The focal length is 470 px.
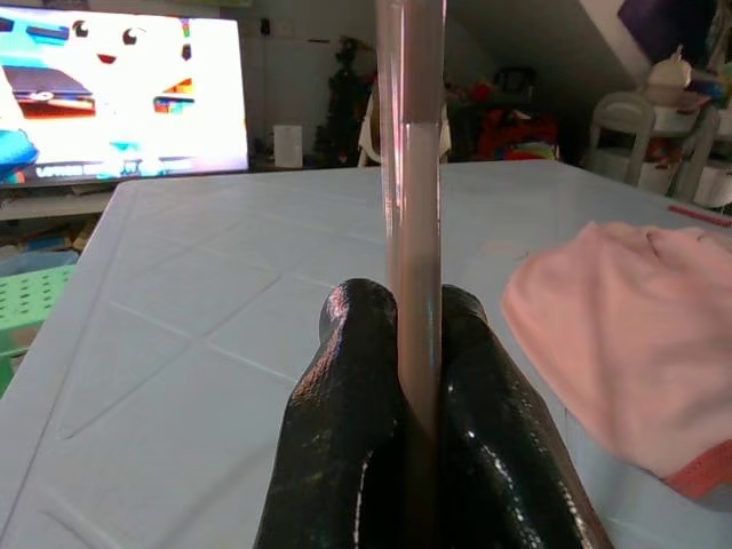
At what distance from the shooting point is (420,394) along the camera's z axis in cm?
6.5

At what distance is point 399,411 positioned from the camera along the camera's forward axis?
6.1cm

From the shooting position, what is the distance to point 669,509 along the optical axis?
0.673ft

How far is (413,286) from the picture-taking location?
68mm

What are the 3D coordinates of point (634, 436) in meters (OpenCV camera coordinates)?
(0.123, 0.076, 0.218)

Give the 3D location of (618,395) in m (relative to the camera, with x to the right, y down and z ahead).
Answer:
(0.122, 0.059, 0.230)

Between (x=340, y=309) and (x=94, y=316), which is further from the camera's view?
(x=94, y=316)

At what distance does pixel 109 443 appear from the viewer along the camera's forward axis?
0.219 meters

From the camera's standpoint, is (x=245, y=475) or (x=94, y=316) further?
(x=94, y=316)

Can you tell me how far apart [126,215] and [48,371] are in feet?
0.986

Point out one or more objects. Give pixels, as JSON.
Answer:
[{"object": "hanger", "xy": [414, 205]}]

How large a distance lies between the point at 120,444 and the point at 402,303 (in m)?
0.208

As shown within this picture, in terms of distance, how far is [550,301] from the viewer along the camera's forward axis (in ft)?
0.982

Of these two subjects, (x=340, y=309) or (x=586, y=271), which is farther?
(x=586, y=271)

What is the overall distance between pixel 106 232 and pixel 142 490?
0.353 meters

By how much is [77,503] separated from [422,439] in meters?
0.192

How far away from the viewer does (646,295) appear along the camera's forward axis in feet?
0.794

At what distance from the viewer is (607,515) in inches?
7.87
